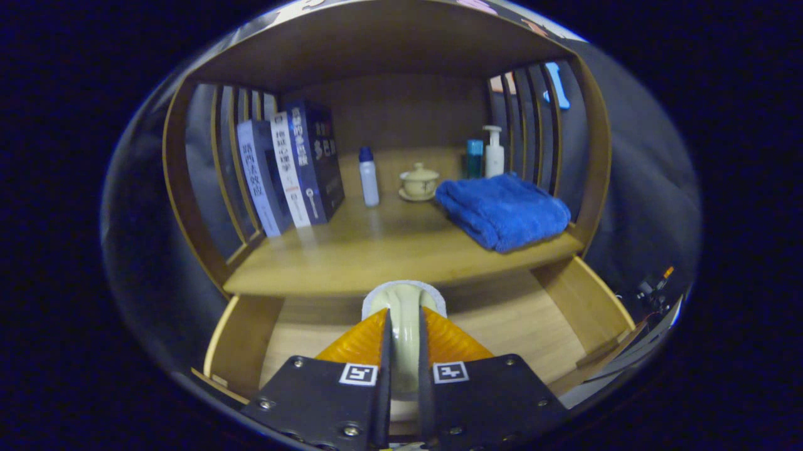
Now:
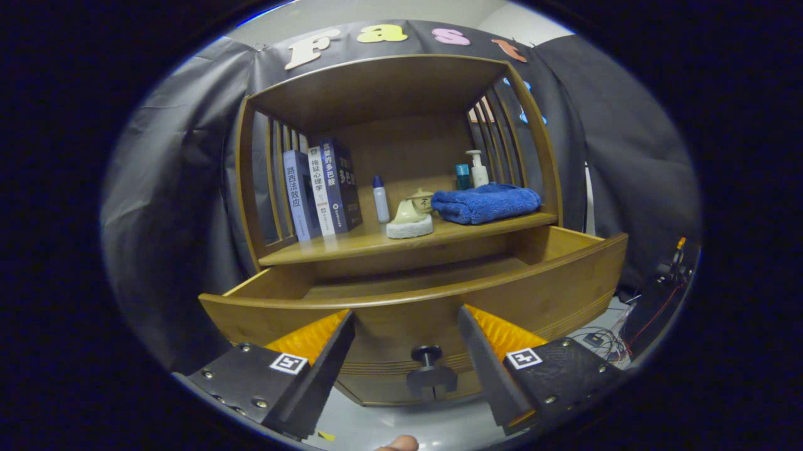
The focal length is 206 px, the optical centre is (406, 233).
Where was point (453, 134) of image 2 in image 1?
[467, 100]
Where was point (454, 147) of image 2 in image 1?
[467, 116]
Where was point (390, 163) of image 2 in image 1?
[382, 127]
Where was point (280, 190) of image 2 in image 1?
[235, 174]
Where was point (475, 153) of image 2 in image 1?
[494, 130]
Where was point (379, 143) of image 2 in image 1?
[371, 101]
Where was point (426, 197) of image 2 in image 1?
[428, 180]
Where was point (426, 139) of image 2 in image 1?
[432, 100]
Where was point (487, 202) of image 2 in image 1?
[520, 227]
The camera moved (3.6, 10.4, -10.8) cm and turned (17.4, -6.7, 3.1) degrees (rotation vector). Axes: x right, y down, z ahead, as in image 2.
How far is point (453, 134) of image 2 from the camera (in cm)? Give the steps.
Match in image 1: (467, 100)
Lens distortion: too large to triangulate
Estimated depth: about 58.1 cm
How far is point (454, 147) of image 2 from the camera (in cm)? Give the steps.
Match in image 1: (467, 116)
Lens distortion: too large to triangulate
Estimated depth: about 59.1 cm
